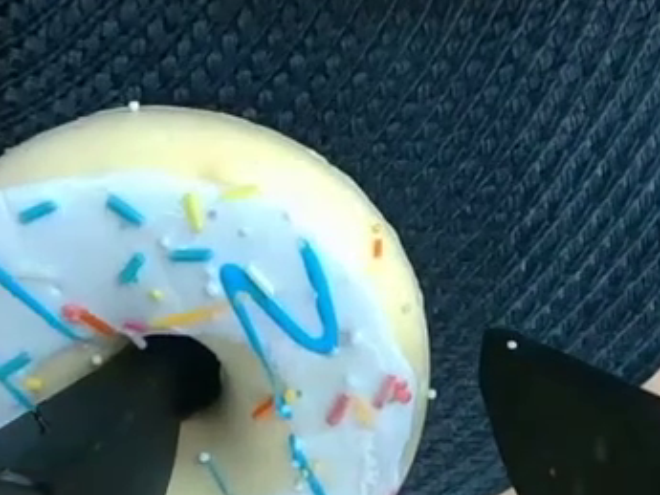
**Say whether the dark woven round mat at (483,129) is located less than 200 mm from the camera that shot this.
Options: No | Yes**
Yes

**What's the camera's distance to the spot at (242,337)?
Options: 307 mm | 84 mm | 160 mm | 44 mm**
84 mm

**what depth is the spot at (140,329) at
Options: 83 mm | 50 mm**
83 mm

